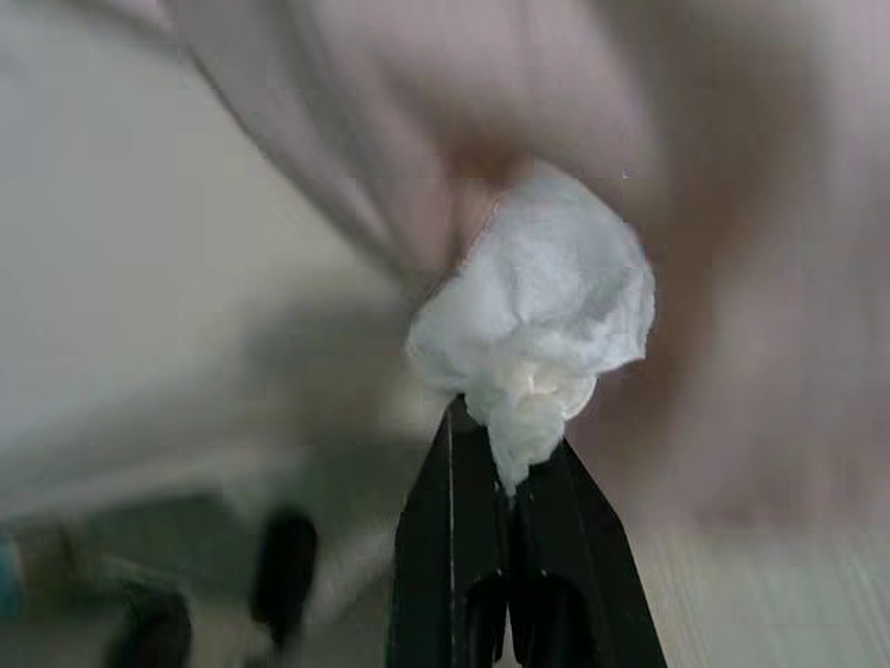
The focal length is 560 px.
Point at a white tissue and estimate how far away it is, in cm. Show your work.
Position in the image: (548, 306)
Edges: (466, 264), (594, 383)
Span in the image = √((594 - 466)² + (383 - 264)²) = 175 px
Real span ≈ 2.8 cm
Distance = focal length · real span / span in the image = 560 · 2.8 / 175 = 9.0 cm
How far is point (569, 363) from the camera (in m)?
0.08
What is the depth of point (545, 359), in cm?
8.3
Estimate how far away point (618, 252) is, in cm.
9.5
